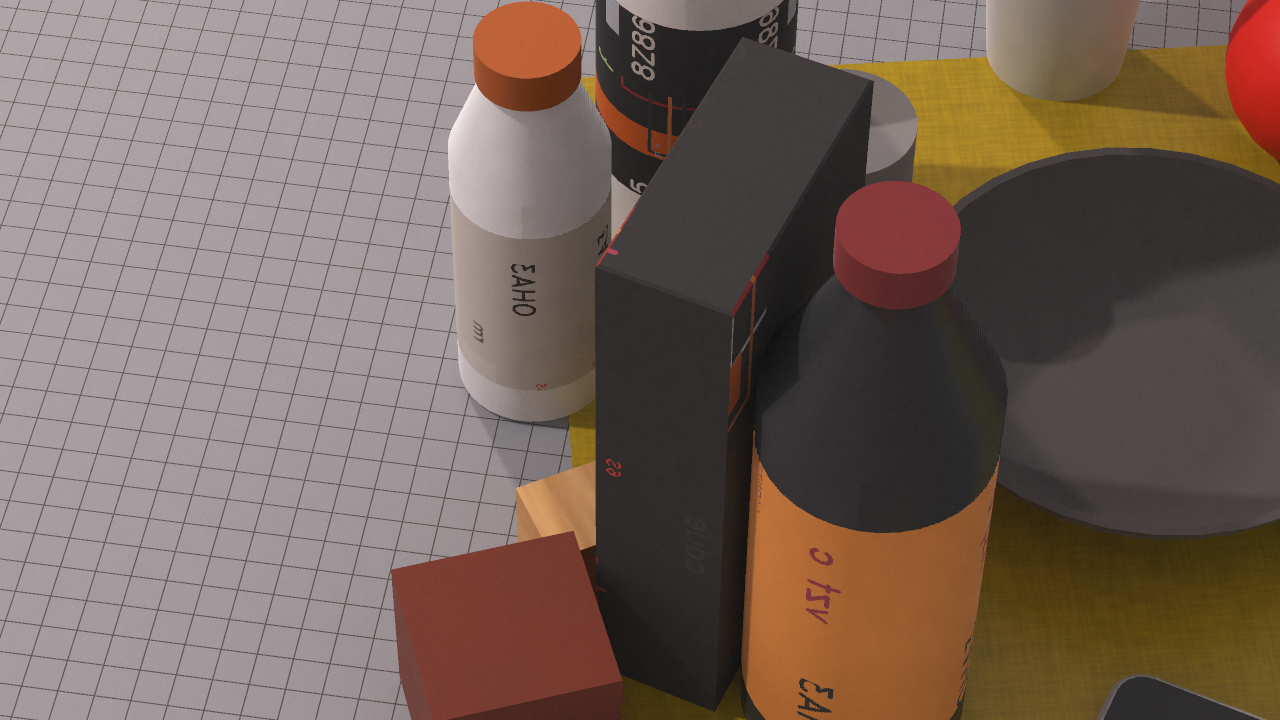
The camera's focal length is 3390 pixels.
Depth estimate for the bowl located at (x=1133, y=337), please. No need to be exact. Say it as you would aloud.
Answer:
One thousand forty-four millimetres
Could you estimate how far the box located at (x=703, y=350) is from the camera? No need to be exact. Say it as you would aloud.
Answer:
Eight hundred forty millimetres
If you measured from the camera, would the spot at (x=824, y=373) or the spot at (x=1106, y=48) be closer?
Answer:
The spot at (x=824, y=373)
Which is nearer to the camera, would you say: the spot at (x=879, y=18) or the spot at (x=787, y=134)?
Answer:
The spot at (x=787, y=134)
Calculate the distance from the bottle located at (x=528, y=216) to the bowl located at (x=1133, y=337). No need to be exact. Say it as you would aloud.
Answer:
Two hundred seven millimetres
distance camera the bottle located at (x=528, y=216)
No need to be exact. Say it as you would aloud.
Answer:
Nine hundred fifty-five millimetres
what depth is the spot at (x=966, y=407) at
No need to be exact. Say it as you would aloud.
Answer:
Eight hundred thirty-seven millimetres
